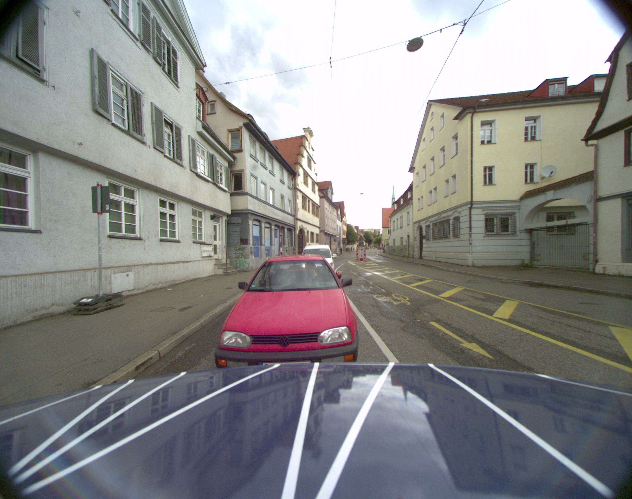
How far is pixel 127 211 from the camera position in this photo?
701 centimetres

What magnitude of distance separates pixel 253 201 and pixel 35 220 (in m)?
10.8

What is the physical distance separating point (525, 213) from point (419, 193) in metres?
11.3

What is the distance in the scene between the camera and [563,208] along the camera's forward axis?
14803 millimetres

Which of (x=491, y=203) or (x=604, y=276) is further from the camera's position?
(x=491, y=203)

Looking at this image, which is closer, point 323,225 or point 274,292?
point 274,292

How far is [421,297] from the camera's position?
7.13 m

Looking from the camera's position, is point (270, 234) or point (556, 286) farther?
point (270, 234)

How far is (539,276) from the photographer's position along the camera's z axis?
1118 centimetres

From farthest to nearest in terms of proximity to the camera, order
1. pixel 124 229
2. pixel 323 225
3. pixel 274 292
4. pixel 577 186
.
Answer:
pixel 323 225, pixel 577 186, pixel 124 229, pixel 274 292

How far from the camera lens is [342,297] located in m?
3.49

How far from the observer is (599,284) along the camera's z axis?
8.74 m

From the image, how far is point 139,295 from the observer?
7.02 m

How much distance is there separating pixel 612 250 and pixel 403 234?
2287 cm

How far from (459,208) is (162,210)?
1873cm

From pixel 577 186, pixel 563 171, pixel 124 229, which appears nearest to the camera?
pixel 124 229

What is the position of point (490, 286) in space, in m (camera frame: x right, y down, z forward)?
(7.30, 1.44, 9.36)

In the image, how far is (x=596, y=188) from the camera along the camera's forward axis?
10.5 m

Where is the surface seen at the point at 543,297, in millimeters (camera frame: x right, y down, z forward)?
(7240, 1462, 7091)

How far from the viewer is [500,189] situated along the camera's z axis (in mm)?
15084

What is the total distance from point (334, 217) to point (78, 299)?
1678 inches

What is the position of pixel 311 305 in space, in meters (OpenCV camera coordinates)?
(-0.08, 0.73, 3.03)

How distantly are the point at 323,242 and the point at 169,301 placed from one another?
1241 inches
